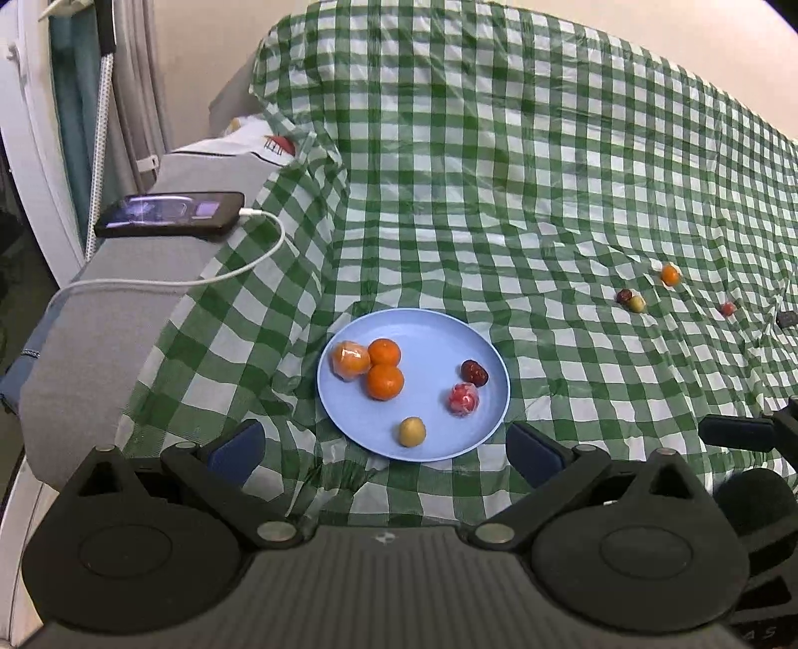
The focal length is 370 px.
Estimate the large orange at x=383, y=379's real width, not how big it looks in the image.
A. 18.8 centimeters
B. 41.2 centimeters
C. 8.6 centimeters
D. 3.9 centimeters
D
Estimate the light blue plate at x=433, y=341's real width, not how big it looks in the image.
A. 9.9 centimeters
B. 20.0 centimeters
B
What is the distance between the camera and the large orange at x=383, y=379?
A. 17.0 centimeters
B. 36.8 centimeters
B
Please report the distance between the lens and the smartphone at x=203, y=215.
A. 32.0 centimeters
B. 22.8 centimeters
A
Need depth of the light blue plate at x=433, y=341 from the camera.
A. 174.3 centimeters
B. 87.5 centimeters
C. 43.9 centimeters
C
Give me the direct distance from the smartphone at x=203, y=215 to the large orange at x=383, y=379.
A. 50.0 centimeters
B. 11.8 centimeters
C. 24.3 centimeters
C
